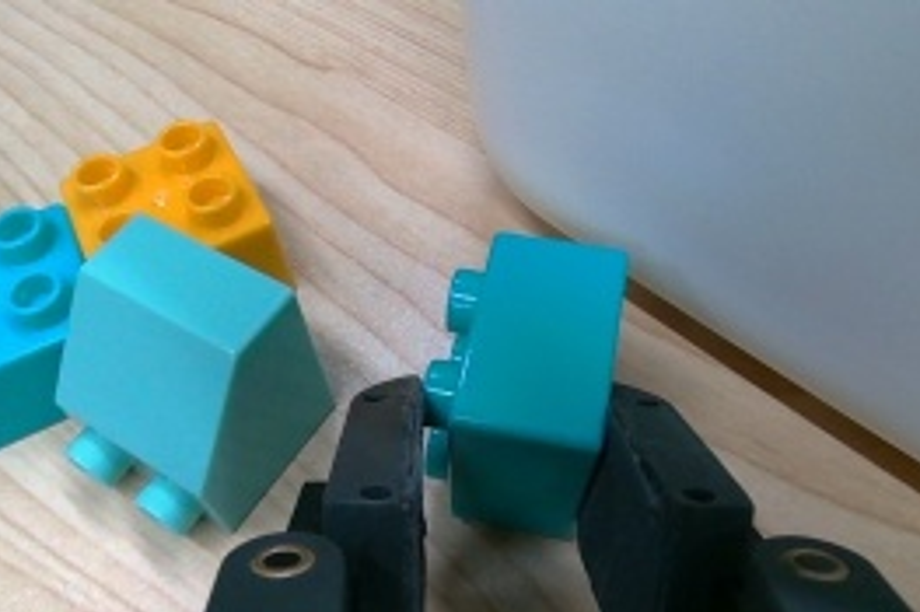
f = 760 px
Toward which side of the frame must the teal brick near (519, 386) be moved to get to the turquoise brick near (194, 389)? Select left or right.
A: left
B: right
A

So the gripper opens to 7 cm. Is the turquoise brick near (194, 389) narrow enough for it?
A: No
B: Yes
B

